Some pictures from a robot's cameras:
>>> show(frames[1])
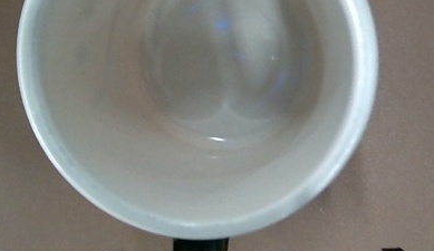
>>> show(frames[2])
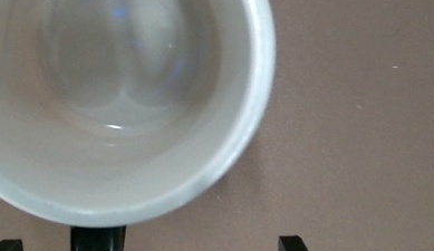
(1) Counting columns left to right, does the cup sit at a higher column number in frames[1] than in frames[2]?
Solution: yes
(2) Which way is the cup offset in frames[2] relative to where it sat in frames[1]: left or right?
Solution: left
